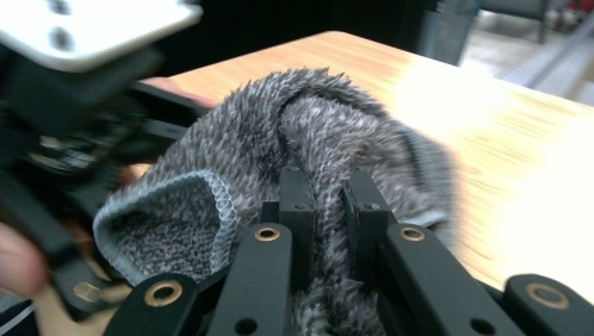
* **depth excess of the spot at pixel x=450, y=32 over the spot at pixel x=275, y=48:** 109 cm.
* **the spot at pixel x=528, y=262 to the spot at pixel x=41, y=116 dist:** 29 cm.
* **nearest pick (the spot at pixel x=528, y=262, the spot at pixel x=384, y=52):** The spot at pixel x=528, y=262.
